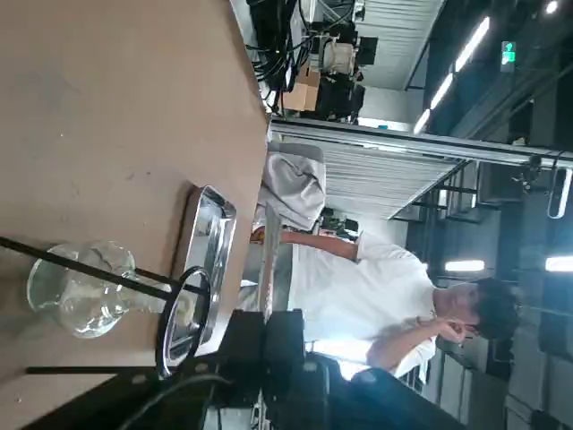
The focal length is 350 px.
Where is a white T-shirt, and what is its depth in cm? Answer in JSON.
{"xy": [367, 299], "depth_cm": 131.0}
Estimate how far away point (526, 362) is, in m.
3.79
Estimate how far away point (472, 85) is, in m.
5.29
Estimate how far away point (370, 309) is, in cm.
130.3
